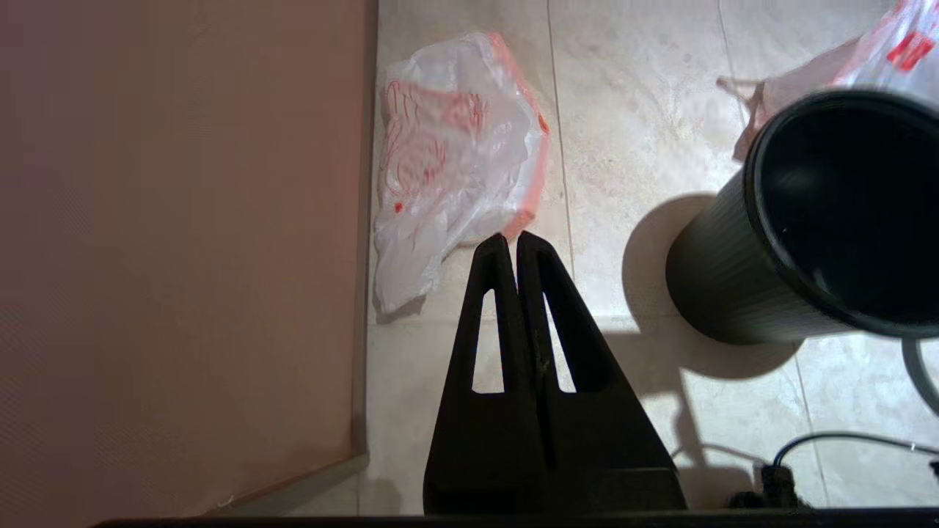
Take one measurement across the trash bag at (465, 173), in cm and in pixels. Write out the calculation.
Real size ≈ 23.8 cm
Edge pixels: (379, 169), (543, 178)
Apparent size = √((543 − 379)² + (178 − 169)²) = 164 px
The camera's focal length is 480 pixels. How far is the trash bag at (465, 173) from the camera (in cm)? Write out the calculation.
Depth = focal length × real size ÷ apparent size = 480 × 23.8 ÷ 164 = 69.7 cm
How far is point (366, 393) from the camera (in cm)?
64.9
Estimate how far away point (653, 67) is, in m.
0.778
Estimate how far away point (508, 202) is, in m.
0.650
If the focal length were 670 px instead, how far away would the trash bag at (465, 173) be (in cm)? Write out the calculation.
Depth = focal length × real size ÷ apparent size = 670 × 23.8 ÷ 164 = 97.2 cm
